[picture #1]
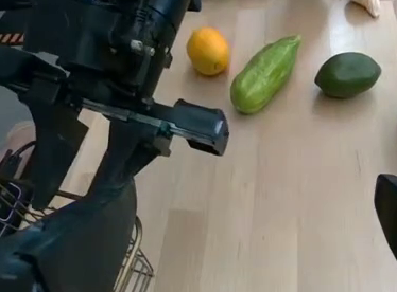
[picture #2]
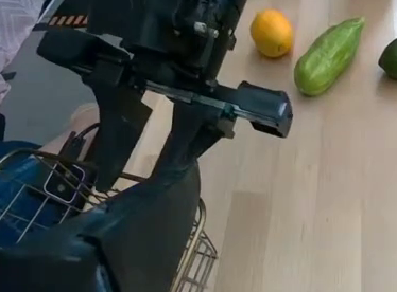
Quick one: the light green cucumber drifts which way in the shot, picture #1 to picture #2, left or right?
right
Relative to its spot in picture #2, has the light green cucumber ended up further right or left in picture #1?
left
